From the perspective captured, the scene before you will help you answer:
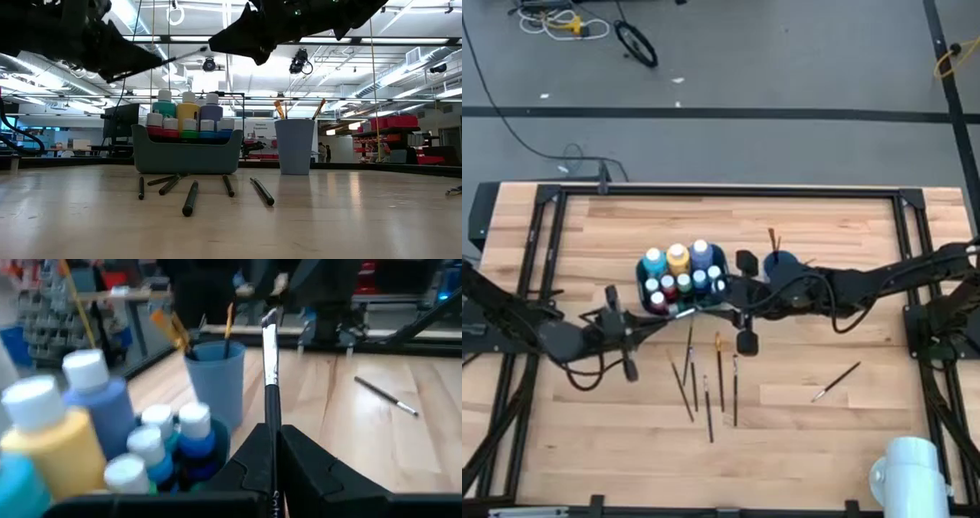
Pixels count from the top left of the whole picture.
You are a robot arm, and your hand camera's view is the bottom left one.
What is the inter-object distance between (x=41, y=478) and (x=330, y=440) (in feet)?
0.997

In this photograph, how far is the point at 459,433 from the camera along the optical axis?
340 millimetres

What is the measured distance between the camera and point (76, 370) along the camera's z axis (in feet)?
0.713

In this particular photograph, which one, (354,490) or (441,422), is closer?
(354,490)

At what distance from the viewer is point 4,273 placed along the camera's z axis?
3.003 metres

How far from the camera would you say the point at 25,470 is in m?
0.153

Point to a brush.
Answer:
(270, 370)

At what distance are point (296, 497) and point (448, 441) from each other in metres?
0.356

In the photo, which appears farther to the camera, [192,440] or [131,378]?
[131,378]

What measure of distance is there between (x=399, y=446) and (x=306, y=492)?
1.080 feet

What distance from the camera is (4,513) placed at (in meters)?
0.140

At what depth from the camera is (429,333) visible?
62.0 centimetres

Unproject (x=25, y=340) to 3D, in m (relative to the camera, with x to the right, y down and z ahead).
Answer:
(-2.233, -0.522, 3.235)

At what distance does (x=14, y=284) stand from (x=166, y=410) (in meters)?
3.640

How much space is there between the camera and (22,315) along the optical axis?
308.2 cm

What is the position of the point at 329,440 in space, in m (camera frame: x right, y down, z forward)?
(0.127, 0.067, 0.361)

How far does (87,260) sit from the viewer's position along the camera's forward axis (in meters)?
2.586
